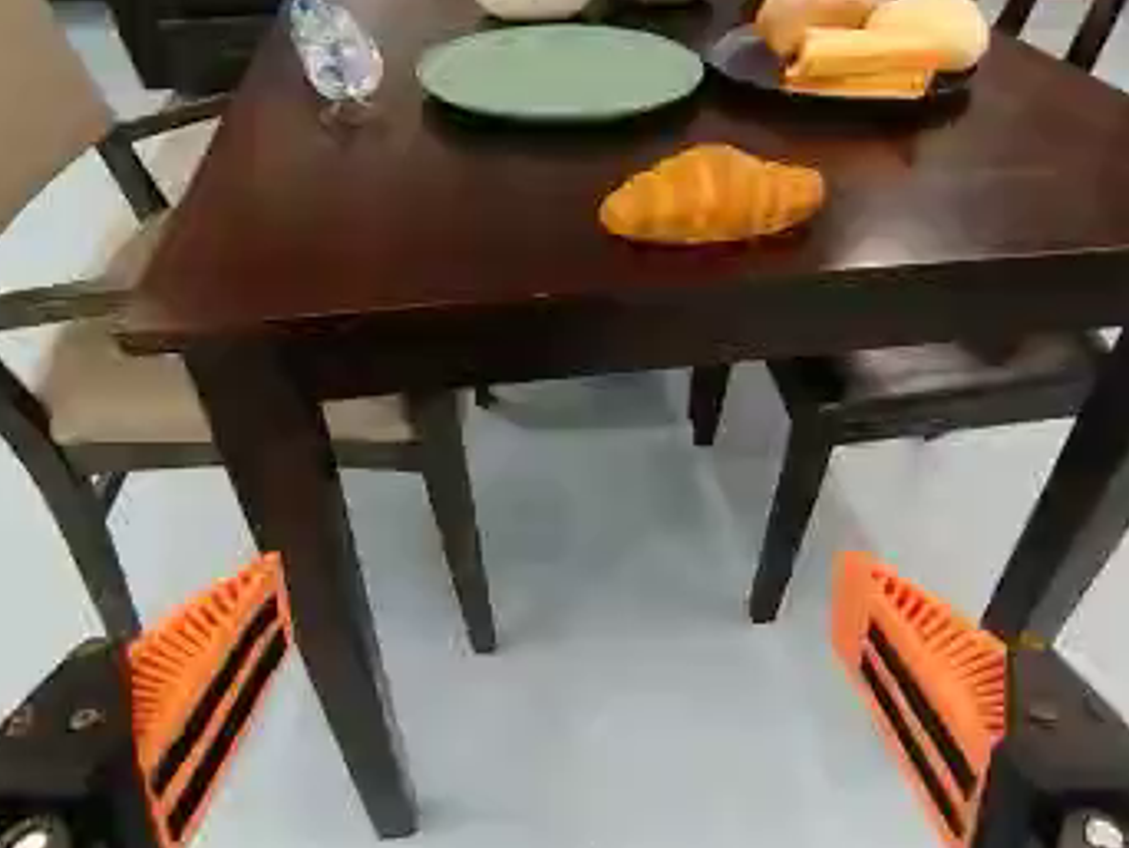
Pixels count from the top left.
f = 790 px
[request] Getting the black plate at (737, 67) to the green plate at (566, 74) means moving it which way on screen, right or left?
[reply] left
[request] Tell me whether the croissant has to head closer to the camera or farther from the camera to reach the black plate at (737, 67).
[reply] farther
[request] Is the croissant too wide to fit between gripper fingers opened all the way to 3.4 centimeters?
[reply] yes
